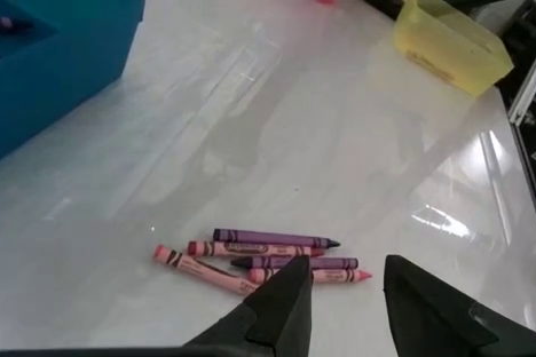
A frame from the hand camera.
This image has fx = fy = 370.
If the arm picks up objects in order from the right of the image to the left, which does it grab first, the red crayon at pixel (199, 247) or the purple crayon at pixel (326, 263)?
The purple crayon.

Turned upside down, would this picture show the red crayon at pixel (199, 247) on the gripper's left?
No.

